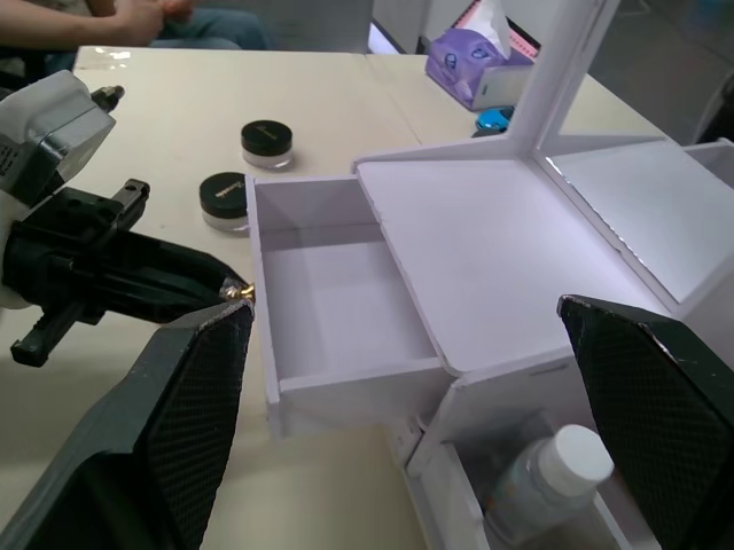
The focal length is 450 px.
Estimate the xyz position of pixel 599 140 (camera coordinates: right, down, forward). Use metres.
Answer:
(0.170, -0.096, 0.331)

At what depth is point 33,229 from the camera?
0.199m

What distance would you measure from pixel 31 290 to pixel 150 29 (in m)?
0.812

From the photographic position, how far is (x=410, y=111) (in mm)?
589

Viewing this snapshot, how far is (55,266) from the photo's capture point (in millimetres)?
198

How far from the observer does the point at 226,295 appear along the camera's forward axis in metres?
0.227

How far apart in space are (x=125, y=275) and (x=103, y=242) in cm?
1.9

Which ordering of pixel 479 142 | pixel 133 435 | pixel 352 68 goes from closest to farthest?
pixel 133 435
pixel 479 142
pixel 352 68

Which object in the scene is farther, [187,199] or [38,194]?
[187,199]

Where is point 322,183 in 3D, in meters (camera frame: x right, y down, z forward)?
(-0.028, -0.051, 0.268)

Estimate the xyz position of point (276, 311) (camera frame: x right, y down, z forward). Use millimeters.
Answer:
(-50, 22, 244)

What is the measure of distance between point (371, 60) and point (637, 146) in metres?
0.456

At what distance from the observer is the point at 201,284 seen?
0.740ft

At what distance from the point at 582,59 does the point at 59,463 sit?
30.0 centimetres

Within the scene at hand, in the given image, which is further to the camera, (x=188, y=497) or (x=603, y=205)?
(x=603, y=205)

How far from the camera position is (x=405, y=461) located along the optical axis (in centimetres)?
25.8

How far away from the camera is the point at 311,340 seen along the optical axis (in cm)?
23.4

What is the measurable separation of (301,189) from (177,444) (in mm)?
214

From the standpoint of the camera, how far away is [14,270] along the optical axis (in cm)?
19.8

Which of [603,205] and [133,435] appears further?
[603,205]

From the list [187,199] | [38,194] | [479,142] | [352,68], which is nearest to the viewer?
[38,194]

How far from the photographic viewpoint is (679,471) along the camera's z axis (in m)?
0.065

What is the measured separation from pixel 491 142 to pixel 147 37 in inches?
31.51
